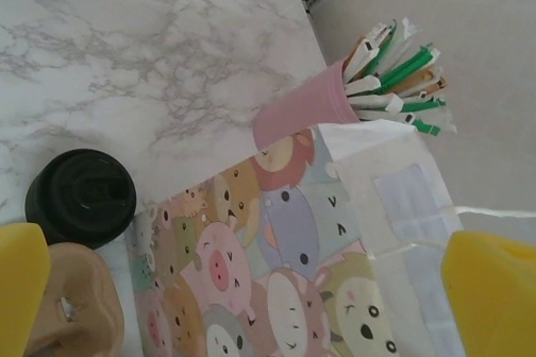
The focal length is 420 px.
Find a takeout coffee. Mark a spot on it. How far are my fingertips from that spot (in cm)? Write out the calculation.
Where the fingertips would meet: pixel (246, 249), depth ≈ 9.5 cm
Takeout coffee: pixel (81, 196), depth ≈ 35.1 cm
Forward = object depth − fingertip depth = 35.1 − 9.5 = 25.6 cm
Right of the fingertips ≈ -13.7 cm
Down from the fingertips ≈ 3.5 cm
Total distance = √(forward² + right² + down²) = √(25.6² + (-13.7)² + 3.5²) = 29.2 cm
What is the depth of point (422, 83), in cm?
48.3
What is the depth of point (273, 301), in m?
0.247
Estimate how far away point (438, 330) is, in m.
0.296
